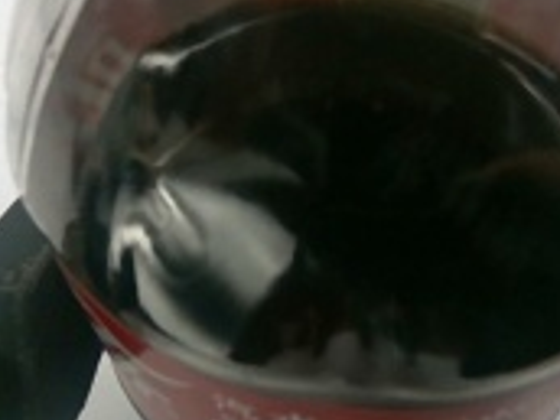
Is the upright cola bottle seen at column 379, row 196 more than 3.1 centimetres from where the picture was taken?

yes

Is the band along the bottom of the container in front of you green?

No, the band along the bottom of the container is red.

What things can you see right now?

I see a clear container of dark liquid with a red band, and a black object at the left edge.

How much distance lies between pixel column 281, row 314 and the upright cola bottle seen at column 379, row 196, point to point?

1.3 centimetres

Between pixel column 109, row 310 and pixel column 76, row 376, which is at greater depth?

pixel column 76, row 376

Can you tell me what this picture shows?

It is a blurry close-up of a shiny, see-through container, probably a bottle, holding very dark liquid, with red around its lower part.

